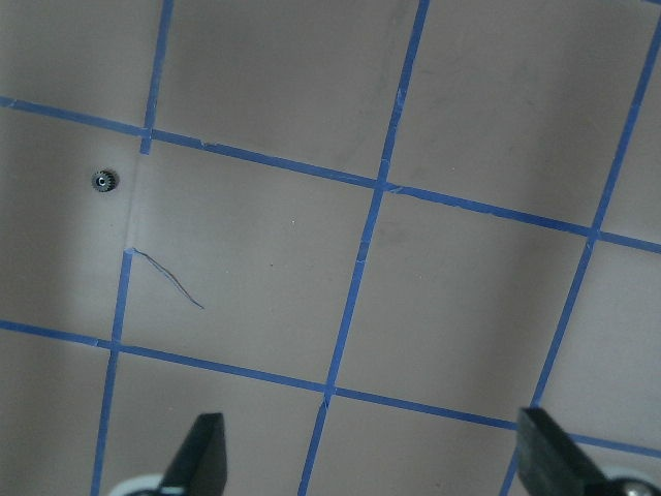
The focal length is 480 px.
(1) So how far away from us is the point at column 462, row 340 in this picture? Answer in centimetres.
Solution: 54.1 cm
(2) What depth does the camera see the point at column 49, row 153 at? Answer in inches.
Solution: 19.5 in
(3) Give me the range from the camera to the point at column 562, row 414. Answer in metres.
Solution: 0.561 m
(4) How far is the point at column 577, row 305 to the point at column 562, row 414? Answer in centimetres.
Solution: 13.4 cm
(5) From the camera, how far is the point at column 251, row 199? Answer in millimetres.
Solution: 506 mm
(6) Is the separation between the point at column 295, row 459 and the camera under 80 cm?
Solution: yes
